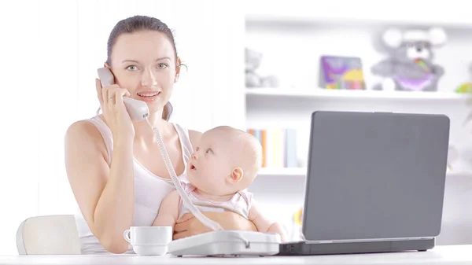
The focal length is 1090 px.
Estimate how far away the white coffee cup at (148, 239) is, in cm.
228.0
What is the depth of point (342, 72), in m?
5.717
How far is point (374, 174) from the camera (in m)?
2.219
